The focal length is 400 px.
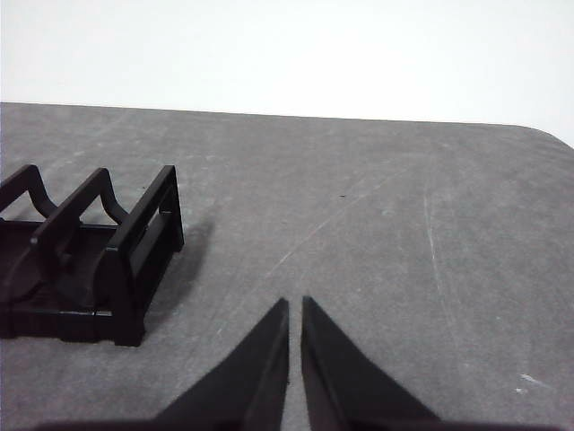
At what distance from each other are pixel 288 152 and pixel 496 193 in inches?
10.58

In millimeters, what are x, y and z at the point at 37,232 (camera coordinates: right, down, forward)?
(-152, 11, 240)

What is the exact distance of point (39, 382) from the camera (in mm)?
240

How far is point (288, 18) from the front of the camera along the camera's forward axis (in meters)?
0.629

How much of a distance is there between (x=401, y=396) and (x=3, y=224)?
0.385 meters

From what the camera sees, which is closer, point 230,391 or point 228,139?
point 230,391

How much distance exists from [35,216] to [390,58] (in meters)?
0.545

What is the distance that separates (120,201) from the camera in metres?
0.429

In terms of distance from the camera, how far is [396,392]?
2.88 inches

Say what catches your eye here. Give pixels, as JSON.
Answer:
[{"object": "rack", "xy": [91, 260]}]

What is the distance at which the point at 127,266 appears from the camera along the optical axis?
0.244 metres

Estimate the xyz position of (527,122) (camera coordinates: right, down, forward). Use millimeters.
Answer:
(400, -157, 696)

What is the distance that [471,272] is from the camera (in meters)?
0.349

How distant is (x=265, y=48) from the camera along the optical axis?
0.652 meters

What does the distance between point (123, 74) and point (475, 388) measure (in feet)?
2.222

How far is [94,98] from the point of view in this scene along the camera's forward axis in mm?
701

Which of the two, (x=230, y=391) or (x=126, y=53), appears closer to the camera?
(x=230, y=391)

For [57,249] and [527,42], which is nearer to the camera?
[57,249]
